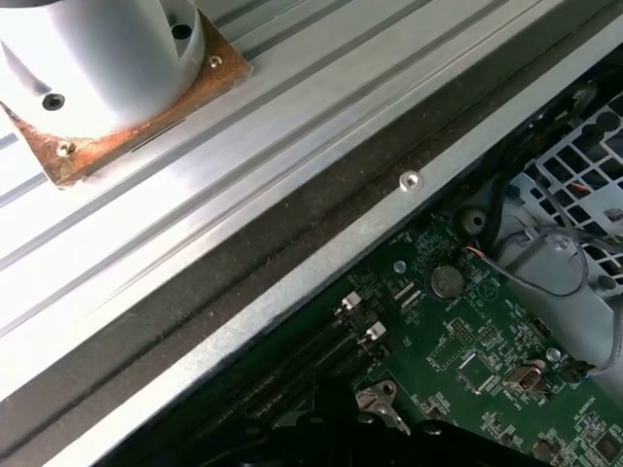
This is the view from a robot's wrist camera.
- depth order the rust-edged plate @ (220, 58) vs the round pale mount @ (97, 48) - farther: the rust-edged plate
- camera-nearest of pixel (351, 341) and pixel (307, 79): pixel (351, 341)
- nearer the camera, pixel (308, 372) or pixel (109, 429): pixel (109, 429)
